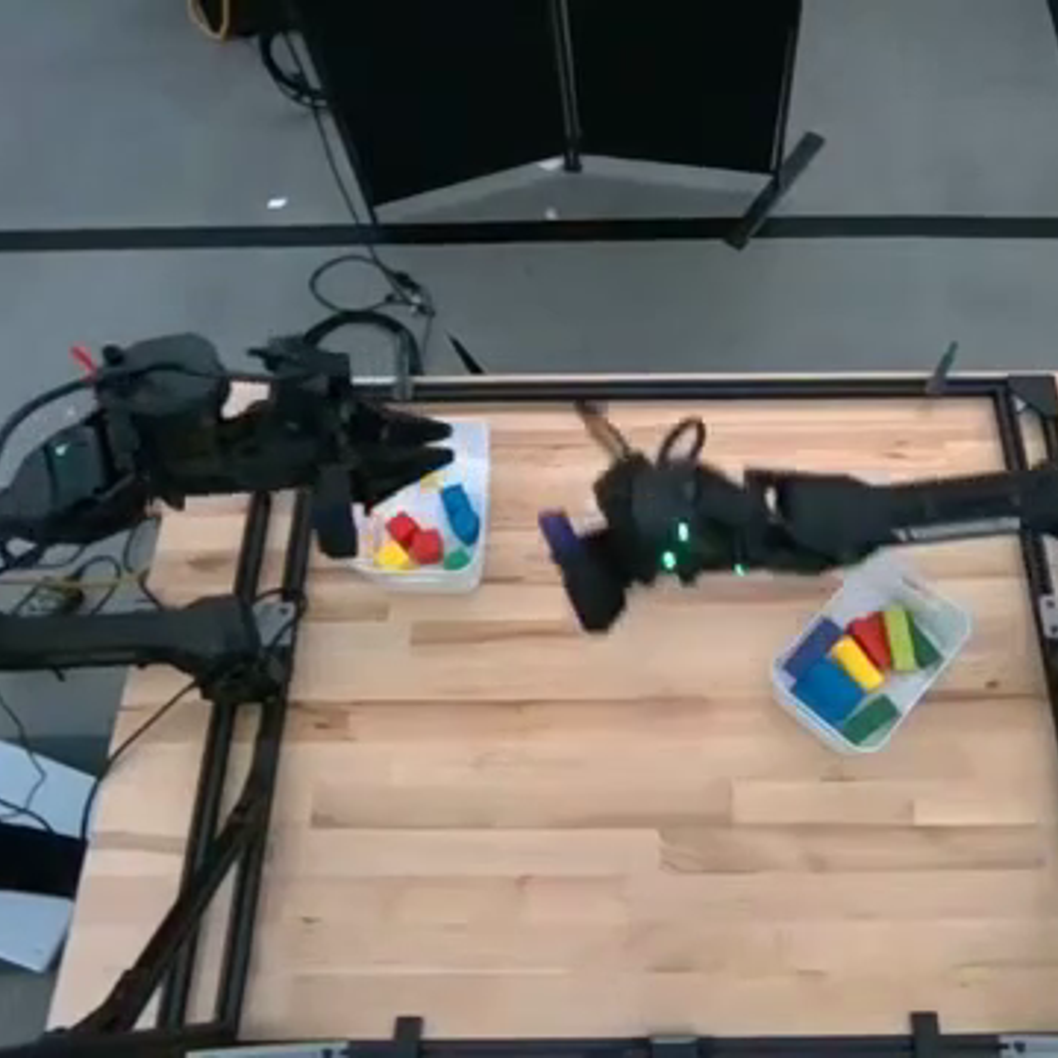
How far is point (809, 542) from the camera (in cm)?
70.7
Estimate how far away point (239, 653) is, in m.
0.91
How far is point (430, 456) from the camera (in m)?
0.69
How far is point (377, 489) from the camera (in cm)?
69.2
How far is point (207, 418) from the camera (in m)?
0.62
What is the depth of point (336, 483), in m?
0.63
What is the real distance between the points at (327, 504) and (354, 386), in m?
0.18
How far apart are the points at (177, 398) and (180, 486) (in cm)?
9.9
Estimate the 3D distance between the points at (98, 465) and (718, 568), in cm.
45.6
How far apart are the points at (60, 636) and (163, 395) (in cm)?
35.6
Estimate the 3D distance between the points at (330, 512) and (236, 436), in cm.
10.4
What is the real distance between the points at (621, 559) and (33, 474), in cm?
43.5
